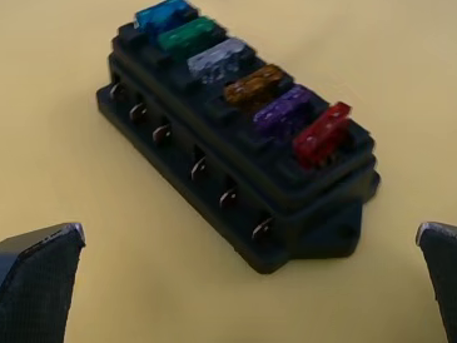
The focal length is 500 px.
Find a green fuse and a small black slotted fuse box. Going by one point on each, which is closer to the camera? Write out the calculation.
Green fuse: at (190, 39), depth ≈ 16.3 cm
Small black slotted fuse box: at (272, 162), depth ≈ 13.7 cm
Compare the depths: 13.7 < 16.3
Closer to the camera: small black slotted fuse box
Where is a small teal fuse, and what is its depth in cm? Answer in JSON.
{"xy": [165, 15], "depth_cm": 16.9}
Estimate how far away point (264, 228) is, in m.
0.142
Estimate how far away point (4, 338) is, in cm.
6.6
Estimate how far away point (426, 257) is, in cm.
10.2
